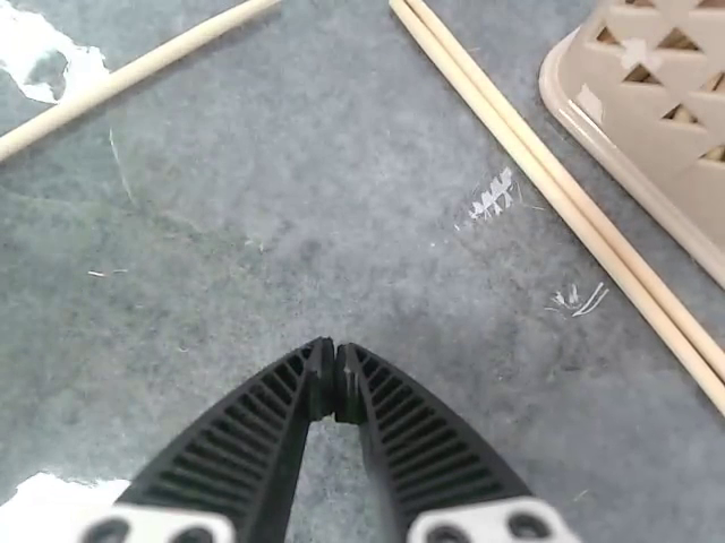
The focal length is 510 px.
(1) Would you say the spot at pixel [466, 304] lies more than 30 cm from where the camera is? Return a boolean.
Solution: false
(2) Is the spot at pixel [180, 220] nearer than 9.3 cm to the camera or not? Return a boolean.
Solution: false
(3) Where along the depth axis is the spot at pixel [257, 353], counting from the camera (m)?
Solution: 0.157 m
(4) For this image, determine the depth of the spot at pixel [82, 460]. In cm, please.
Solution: 14.7 cm
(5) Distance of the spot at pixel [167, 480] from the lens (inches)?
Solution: 3.3 in
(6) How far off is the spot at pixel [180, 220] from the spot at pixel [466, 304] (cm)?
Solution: 9.5 cm
